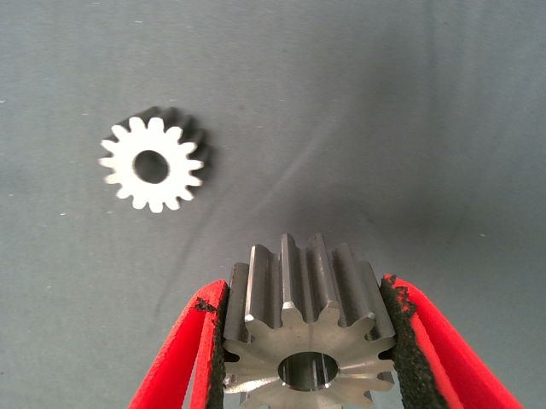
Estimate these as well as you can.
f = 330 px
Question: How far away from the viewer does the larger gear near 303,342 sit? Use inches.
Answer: about 3.1 inches

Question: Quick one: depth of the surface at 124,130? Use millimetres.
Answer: about 131 millimetres

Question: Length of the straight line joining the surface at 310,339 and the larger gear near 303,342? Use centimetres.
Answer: about 0.2 centimetres

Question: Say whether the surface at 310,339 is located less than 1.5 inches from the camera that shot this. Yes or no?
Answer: no

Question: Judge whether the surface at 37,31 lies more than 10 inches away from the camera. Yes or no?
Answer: no

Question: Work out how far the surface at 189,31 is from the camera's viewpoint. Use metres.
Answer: about 0.138 metres

